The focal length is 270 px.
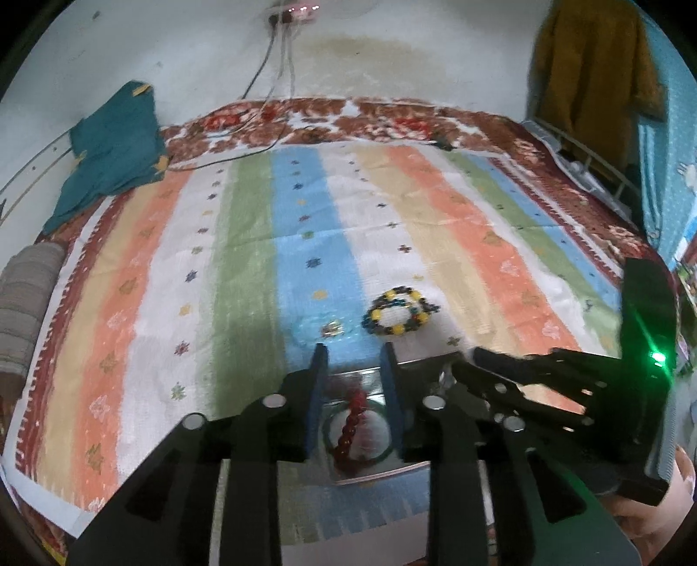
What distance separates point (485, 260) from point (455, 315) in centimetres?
15.1

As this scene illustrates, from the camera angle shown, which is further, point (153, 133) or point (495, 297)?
point (153, 133)

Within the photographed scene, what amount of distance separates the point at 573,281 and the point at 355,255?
456 mm

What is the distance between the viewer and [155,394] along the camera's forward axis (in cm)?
22.8

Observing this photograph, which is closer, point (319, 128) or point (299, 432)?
point (299, 432)

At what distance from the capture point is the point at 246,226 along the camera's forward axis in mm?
434

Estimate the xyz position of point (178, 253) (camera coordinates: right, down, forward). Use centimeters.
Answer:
(-29.2, -5.7, 37.6)

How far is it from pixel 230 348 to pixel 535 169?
117.3cm

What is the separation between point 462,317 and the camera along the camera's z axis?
0.342 meters

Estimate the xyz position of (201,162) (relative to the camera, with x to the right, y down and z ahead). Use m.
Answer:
(-0.425, -0.352, 0.604)

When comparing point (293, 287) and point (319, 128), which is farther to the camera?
point (319, 128)

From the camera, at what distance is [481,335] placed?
32.2cm

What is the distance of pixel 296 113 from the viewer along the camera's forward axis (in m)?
0.803

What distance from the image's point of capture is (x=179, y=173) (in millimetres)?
565

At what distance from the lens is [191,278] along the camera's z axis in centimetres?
34.5

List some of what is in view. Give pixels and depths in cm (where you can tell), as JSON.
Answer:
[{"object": "red bead bracelet", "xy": [350, 420]}, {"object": "teal garment", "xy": [113, 147]}, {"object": "red floral blanket", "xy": [392, 117], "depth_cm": 82.9}, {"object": "brown coat", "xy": [597, 78]}, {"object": "metal tin", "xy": [415, 363]}, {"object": "green bangle", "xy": [384, 455]}]

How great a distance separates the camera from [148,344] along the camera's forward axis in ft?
0.877

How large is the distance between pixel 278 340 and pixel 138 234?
1.294ft
